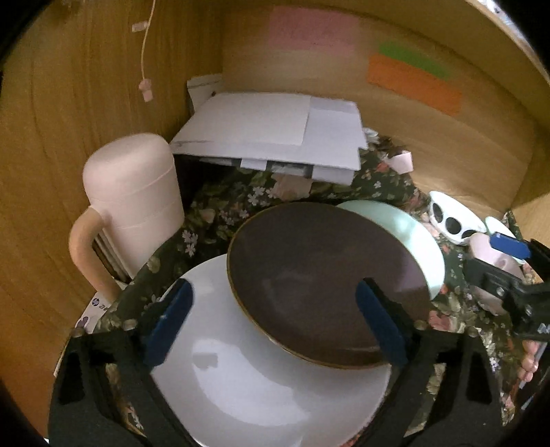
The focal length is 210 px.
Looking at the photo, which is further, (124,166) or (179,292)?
(124,166)

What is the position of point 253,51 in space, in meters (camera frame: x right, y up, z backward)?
(-0.036, 0.299, -0.280)

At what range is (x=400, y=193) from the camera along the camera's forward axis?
0.286 m

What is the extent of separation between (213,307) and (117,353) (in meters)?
0.125

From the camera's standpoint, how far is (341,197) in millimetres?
282

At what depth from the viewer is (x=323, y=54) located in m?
0.265

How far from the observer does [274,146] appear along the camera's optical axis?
192mm

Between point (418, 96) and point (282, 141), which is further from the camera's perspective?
point (418, 96)

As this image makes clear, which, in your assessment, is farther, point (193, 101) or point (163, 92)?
point (193, 101)

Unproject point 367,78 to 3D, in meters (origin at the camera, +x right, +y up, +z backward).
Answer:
(0.160, 0.246, -0.274)

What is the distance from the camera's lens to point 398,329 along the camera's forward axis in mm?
64

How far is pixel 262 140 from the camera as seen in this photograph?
0.198 metres

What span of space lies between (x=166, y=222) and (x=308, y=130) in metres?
0.162

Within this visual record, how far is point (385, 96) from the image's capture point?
11.23 inches

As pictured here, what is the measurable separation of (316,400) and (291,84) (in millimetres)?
424

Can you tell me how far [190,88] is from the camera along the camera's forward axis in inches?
9.14

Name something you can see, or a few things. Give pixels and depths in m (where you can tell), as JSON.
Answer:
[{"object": "brown plate", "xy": [319, 279]}, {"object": "white plate", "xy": [261, 389], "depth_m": 0.122}]

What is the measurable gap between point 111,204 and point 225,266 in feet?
0.386
